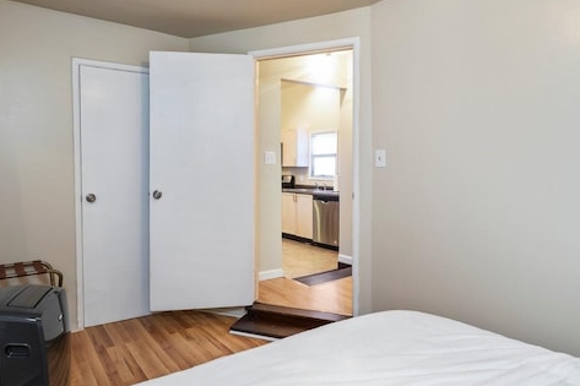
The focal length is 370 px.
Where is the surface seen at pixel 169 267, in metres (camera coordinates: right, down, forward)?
(-0.89, 0.55, 2.67)

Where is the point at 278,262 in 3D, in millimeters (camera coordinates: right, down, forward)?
(-125, 696, 3747)

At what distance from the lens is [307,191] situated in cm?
537

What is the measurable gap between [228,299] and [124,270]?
0.83 metres

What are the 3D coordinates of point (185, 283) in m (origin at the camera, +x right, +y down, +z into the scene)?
(-0.78, 0.67, 2.71)

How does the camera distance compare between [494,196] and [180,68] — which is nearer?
[494,196]

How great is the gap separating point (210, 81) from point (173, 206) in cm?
96

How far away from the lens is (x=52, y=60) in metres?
2.32

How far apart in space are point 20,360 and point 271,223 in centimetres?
259

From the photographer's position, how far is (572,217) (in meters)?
1.63

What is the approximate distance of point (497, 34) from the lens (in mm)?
1800

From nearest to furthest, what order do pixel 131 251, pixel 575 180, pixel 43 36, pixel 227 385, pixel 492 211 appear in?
pixel 227 385 < pixel 575 180 < pixel 492 211 < pixel 43 36 < pixel 131 251

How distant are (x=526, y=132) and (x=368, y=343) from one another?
1.25 meters

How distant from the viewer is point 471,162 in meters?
1.96

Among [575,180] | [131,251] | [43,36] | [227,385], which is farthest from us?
[131,251]

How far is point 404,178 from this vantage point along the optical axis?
90.5 inches

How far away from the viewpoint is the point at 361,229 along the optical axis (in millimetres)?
2576

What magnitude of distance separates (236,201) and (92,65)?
56.4 inches

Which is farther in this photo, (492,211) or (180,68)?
(180,68)

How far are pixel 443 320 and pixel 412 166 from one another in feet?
3.50

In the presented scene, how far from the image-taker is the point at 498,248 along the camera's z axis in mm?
1885

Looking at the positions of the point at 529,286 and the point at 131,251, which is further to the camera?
the point at 131,251

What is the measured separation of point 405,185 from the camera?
2294 mm
